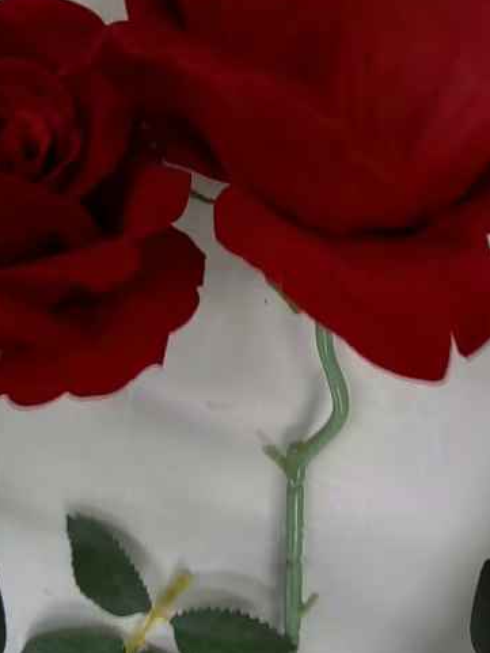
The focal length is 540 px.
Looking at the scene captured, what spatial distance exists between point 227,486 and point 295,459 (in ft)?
0.085

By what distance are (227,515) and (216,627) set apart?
0.053m

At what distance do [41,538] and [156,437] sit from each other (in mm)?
69

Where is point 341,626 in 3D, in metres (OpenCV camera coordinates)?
(0.035, 0.109, 0.196)

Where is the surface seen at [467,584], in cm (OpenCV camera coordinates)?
(7.4, 8.5, 18.0)

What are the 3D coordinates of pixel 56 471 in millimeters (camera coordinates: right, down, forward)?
(-65, 50, 182)

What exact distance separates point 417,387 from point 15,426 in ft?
0.421

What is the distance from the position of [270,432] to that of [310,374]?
0.078 feet

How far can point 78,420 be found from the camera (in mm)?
171

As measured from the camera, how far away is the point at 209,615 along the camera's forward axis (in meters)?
0.201

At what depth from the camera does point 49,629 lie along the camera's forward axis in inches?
8.57

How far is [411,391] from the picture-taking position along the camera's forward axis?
15.2 cm

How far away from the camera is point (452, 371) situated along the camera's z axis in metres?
0.148

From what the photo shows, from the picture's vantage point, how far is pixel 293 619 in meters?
0.195

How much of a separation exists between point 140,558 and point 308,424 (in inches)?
3.40

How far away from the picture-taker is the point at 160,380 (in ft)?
0.528

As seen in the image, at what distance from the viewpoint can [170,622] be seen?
0.669ft

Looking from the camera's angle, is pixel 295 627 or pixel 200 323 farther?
pixel 295 627

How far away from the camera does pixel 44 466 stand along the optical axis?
7.15 inches
